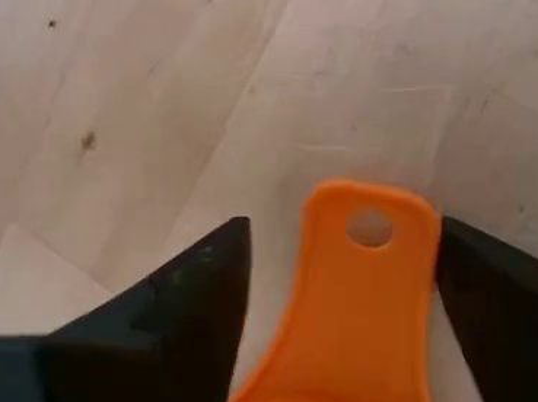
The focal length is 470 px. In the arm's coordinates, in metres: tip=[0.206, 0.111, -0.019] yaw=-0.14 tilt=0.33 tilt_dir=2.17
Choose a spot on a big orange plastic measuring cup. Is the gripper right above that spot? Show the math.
Big orange plastic measuring cup: at (343, 367)
Where the gripper would land: (346, 243)
Error right in the picture ≈ 0.001 m
Error up in the picture ≈ -0.023 m
Picture right, in the arm's axes = (cos(yaw), sin(yaw)) = (cos(-0.14), sin(-0.14)) = (0.990, -0.140)
Picture up, in the arm's axes = (-sin(yaw), cos(yaw)) = (0.140, 0.990)
Move = error right · picture right + error up · picture up = 0.001 · (0.990, -0.140) + (-0.023) · (0.140, 0.990) = (-0.002, -0.023) m
New position = tip + move = (0.206, 0.111) + (-0.002, -0.023) = (0.204, 0.088) m
Distance to move = √((-0.002)² + (-0.023)²) = 0.023 m
Lined up (within 0.02 m)? 0.023 ≥ 0.02, so no
